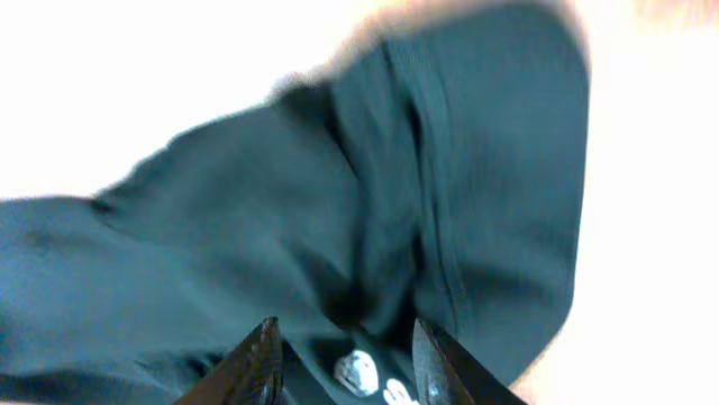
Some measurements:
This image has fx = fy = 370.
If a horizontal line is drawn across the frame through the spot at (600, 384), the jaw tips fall above it.
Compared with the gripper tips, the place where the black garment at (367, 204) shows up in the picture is higher.
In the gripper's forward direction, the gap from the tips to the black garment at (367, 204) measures 0.087 metres.
